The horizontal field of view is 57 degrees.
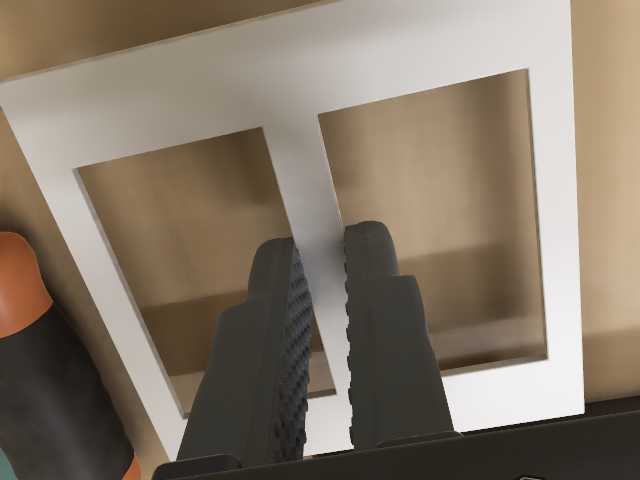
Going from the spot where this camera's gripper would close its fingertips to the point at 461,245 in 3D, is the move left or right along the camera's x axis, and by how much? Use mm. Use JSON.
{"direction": "right", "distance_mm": 40}

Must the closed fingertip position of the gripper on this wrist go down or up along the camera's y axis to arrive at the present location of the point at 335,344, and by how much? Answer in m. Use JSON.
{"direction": "down", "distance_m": 0.022}

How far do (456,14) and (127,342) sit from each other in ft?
0.376

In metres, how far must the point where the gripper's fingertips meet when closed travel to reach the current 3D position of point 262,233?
0.030

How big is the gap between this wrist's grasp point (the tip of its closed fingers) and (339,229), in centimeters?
1.4

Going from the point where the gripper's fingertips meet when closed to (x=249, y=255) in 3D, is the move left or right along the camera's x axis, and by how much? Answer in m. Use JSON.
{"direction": "left", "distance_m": 0.023}

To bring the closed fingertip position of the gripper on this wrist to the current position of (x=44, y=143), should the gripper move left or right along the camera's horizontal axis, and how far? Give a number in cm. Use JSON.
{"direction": "left", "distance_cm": 6.4}

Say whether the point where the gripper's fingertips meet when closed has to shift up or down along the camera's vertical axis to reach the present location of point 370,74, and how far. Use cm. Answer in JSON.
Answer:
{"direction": "up", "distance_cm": 4.1}

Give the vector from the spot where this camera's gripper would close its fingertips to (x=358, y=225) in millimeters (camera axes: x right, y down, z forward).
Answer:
(7, -10, -9)

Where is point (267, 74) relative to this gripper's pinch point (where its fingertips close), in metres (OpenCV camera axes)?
(-0.013, -0.041, -0.027)

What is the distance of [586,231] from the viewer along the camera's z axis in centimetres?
17.2

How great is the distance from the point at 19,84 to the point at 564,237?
0.129m

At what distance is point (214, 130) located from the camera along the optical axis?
132 millimetres

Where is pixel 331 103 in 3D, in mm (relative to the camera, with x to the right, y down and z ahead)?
(2, -30, 128)

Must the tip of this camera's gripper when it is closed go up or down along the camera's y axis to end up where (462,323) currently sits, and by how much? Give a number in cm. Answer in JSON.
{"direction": "down", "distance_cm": 2.0}

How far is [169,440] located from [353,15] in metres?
0.129

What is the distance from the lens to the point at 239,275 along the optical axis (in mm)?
181

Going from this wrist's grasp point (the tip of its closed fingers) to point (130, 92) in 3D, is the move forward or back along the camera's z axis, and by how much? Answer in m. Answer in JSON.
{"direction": "back", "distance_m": 0.024}

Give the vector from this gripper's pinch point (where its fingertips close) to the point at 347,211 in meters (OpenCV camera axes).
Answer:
(0.006, -0.014, 0.018)

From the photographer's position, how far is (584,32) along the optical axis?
14.7cm
